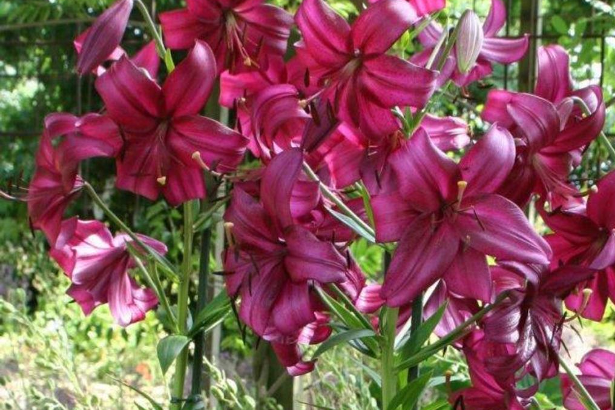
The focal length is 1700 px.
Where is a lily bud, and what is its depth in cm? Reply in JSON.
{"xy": [102, 36], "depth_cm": 186.9}
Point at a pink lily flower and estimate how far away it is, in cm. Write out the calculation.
Location: (276, 254)
Edge pixels: (273, 158), (281, 340)
Size in pixels = sqrt((281 - 273)^2 + (340 - 158)^2) = 182 px
True size ≈ 18.9 cm
Depth = focal length * true size / size in pixels = 1700 * 18.9 / 182 = 176.5 cm
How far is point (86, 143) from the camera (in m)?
1.870
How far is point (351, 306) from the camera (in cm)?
192.6
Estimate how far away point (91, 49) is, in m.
1.870
